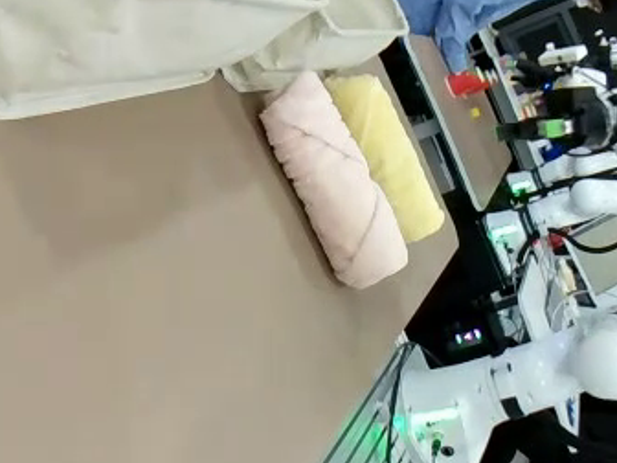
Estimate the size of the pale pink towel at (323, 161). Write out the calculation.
Actual span ≈ 20.5 cm
Endpoints: (287, 89), (382, 278)
Span in pixels = sqrt((382 - 287)^2 + (278 - 89)^2) = 212 px
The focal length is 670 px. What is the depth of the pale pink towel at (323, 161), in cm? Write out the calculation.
Depth = focal length * actual span / span in pixels = 670 * 20.5 / 212 = 64.8 cm
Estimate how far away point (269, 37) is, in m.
0.49
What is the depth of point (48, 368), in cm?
33.2
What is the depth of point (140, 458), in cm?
37.0
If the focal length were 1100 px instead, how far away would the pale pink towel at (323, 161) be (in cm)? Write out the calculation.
Depth = focal length * actual span / span in pixels = 1100 * 20.5 / 212 = 106.4 cm
